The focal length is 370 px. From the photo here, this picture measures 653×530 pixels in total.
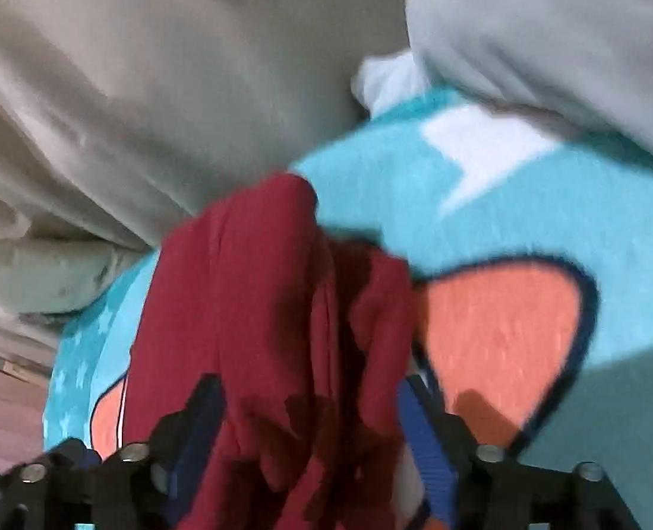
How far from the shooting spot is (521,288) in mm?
157

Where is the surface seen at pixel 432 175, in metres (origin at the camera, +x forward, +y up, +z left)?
(0.220, 0.057, -0.067)

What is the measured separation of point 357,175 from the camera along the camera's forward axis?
0.860ft

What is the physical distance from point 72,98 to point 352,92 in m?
0.280

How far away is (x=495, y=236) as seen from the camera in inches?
6.98

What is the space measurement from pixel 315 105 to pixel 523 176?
21.5 centimetres

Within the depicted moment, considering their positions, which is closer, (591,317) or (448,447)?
(448,447)

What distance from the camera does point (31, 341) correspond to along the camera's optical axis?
104.3 cm

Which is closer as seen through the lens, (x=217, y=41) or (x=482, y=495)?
(x=482, y=495)

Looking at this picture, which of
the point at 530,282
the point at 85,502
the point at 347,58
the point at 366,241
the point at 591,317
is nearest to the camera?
the point at 85,502

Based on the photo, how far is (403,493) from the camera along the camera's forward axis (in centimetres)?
14.9

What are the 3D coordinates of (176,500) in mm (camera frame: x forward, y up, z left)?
(68, -55, 35)

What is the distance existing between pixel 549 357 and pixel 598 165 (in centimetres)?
10.3

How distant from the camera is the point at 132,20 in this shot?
0.212m

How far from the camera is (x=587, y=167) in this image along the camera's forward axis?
0.151 meters

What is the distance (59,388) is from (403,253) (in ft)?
2.276

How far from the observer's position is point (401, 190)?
0.232 meters
